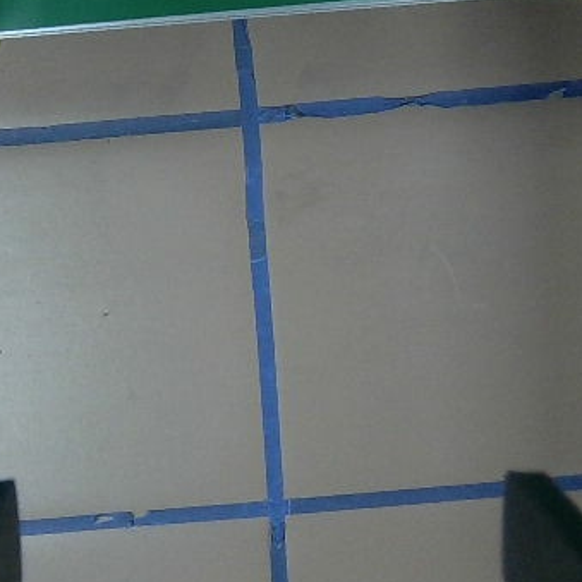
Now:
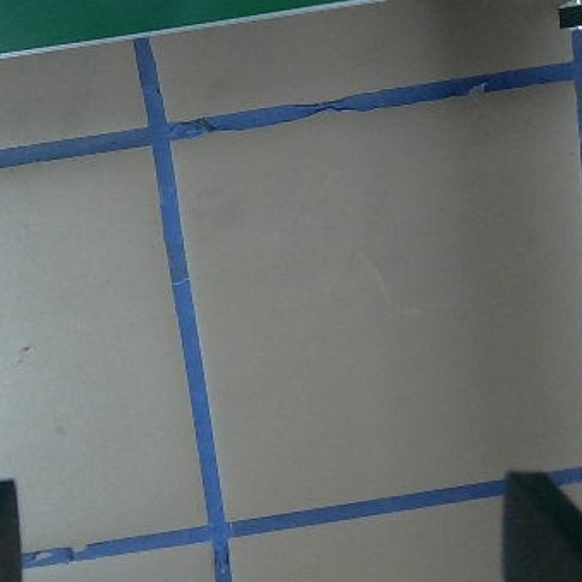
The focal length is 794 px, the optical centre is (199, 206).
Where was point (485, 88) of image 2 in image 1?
[563, 93]
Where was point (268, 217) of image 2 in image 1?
[348, 203]
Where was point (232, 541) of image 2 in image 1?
[289, 518]
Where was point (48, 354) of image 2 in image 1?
[127, 321]
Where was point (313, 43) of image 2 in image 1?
[402, 40]
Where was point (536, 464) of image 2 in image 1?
out of view
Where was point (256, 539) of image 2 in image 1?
[312, 518]
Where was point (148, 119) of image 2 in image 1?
[240, 101]
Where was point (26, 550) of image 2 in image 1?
[89, 512]
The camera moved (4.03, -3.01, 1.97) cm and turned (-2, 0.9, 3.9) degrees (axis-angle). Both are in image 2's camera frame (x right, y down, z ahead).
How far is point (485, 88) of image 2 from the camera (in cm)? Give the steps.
In image 1: (563, 93)
Lens distortion: small
Without the rotation = (563, 93) rotated by (2, -0.9, -3.9) degrees = (541, 41)
Parallax in x = 541 - 485 = 56 px
Pixels from centre = 541 - 199 = 342 px
Depth = (focal length * move right - pixels from centre * move ahead) / parallax = (794 * 4.03 - 342 * 1.97) / 56 = (3199.82 - 673.74) / 56 = 2526.08 / 56 = 45.1 cm
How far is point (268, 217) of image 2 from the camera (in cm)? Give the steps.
In image 1: (348, 203)
Lens distortion: small
Without the rotation = (348, 203) rotated by (2, -0.9, -3.9) degrees = (334, 166)
Parallax in x = 334 - 268 = 66 px
Pixels from centre = 334 - 199 = 135 px
Depth = (focal length * move right - pixels from centre * move ahead) / parallax = (794 * 4.03 - 135 * 1.97) / 66 = (3199.82 - 265.95) / 66 = 2933.87 / 66 = 44.5 cm
